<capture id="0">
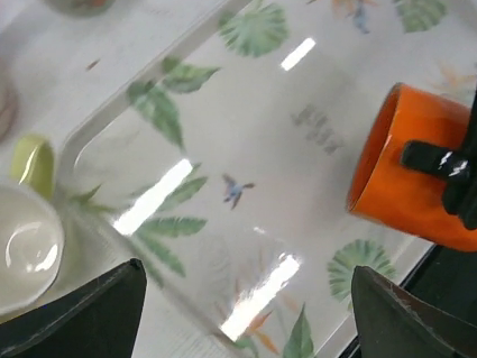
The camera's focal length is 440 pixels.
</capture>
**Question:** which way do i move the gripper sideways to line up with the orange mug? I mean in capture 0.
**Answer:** right

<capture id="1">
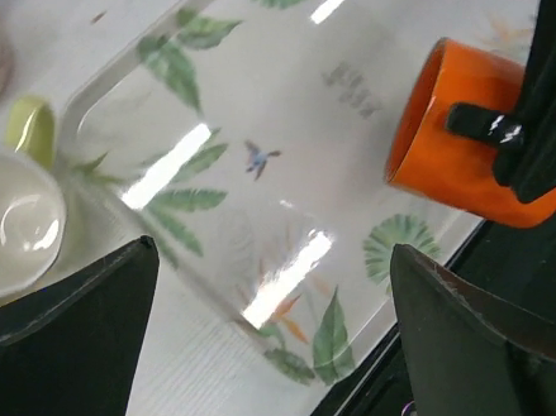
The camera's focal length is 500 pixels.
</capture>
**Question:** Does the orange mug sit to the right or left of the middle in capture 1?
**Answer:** right

